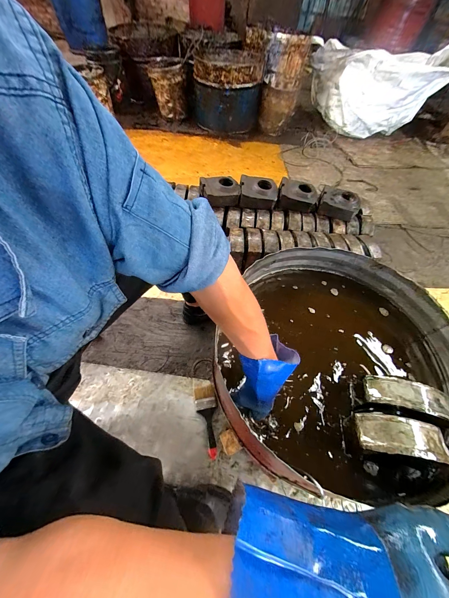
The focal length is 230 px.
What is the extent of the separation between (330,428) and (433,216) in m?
1.88

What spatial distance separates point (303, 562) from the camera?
14.5 cm

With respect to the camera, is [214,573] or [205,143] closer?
[214,573]

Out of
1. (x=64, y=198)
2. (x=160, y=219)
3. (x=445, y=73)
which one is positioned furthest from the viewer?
(x=445, y=73)

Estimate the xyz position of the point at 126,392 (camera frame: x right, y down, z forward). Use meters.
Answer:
(-0.338, 0.323, 0.775)

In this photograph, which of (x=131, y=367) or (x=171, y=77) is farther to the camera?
(x=171, y=77)

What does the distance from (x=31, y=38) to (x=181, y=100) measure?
99.16 inches

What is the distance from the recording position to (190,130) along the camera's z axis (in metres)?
2.14

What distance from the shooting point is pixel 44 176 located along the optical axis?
6.47 inches

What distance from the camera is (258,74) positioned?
1.80 m

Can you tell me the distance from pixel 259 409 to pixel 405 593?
31.0 centimetres

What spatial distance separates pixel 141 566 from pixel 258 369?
0.28m

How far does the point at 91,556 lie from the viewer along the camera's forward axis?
0.16 m

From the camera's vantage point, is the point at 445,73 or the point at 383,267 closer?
the point at 383,267

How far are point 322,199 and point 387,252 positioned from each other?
21.14 inches

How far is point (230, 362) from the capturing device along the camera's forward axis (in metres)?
0.54

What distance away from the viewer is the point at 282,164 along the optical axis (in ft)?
5.92

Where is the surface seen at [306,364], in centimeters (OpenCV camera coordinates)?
(20.3, 16.3, 55.9)

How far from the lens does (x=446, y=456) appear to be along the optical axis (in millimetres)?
401

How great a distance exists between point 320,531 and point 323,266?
68.1 centimetres

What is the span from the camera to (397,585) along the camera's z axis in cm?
14.5

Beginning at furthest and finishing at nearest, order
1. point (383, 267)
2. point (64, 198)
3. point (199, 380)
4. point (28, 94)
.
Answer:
point (199, 380) → point (383, 267) → point (64, 198) → point (28, 94)

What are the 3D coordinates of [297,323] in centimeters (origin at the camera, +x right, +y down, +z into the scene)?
(20.0, 6.8, 61.9)
